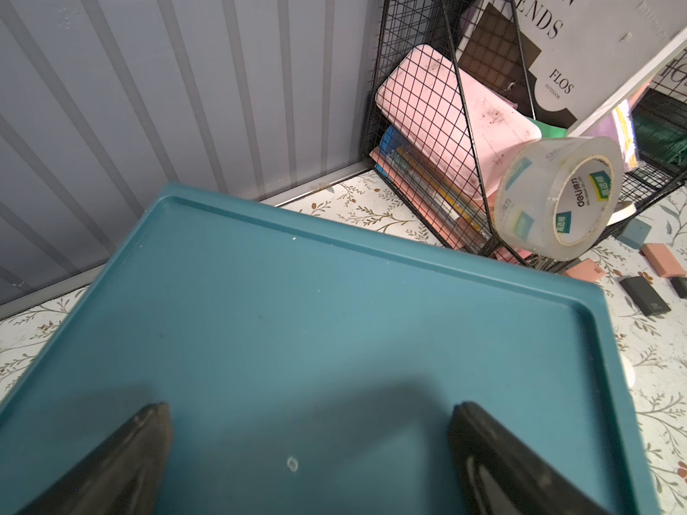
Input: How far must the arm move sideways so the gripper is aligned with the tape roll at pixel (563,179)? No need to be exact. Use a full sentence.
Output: The lateral shift required before the jaws line up with the tape roll at pixel (563,179) is 0.22 m to the right.
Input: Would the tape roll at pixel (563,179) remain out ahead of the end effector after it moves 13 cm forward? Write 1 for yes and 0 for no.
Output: 1
